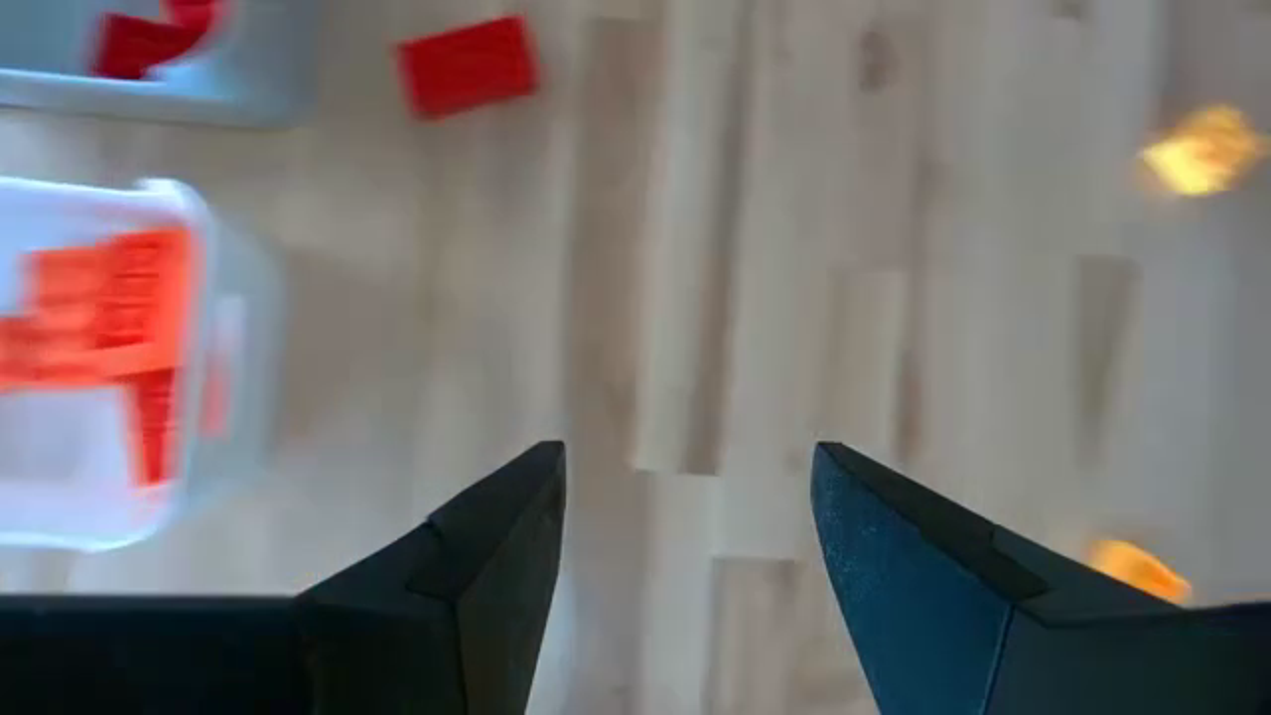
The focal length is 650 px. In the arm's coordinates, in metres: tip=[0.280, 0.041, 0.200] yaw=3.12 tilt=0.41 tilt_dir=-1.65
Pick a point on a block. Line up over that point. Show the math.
Block: pixel (469, 68)
Going straight down, the gripper lands at: (651, 426)
Offset right in the image ~ -0.087 m
Offset up in the image ~ 0.170 m
Image right, in the arm's axes = (cos(yaw), sin(yaw)) = (cos(3.12), sin(3.12)) = (-1.000, 0.022)
Image up, in the arm's axes = (-sin(yaw), cos(yaw)) = (-0.022, -1.000)
Move = offset right * image right + offset up * image up = -0.087 * (-1.000, 0.022) + 0.170 * (-0.022, -1.000) = (0.083, -0.172) m
Goal = tip + move = (0.280, 0.041) + (0.083, -0.172) = (0.363, -0.131) m
Distance to move = sqrt(0.083**2 + (-0.172)**2) = 0.191 m
Lined up to begin with (within 0.02 m)? 0.191 >= 0.02, so no
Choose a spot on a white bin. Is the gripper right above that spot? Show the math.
White bin: pixel (76, 505)
Going straight down, the gripper lands at: (651, 426)
Offset right in the image ~ -0.275 m
Offset up in the image ~ -0.036 m
Image right, in the arm's axes = (cos(yaw), sin(yaw)) = (cos(3.12), sin(3.12)) = (-1.000, 0.022)
Image up, in the arm's axes = (-sin(yaw), cos(yaw)) = (-0.022, -1.000)
Move = offset right * image right + offset up * image up = -0.275 * (-1.000, 0.022) + (-0.036) * (-0.022, -1.000) = (0.276, 0.030) m
Goal = tip + move = (0.280, 0.041) + (0.276, 0.030) = (0.556, 0.071) m
Distance to move = sqrt(0.276**2 + 0.030**2) = 0.278 m
Lined up (within 0.02 m)? 0.278 >= 0.02, so no
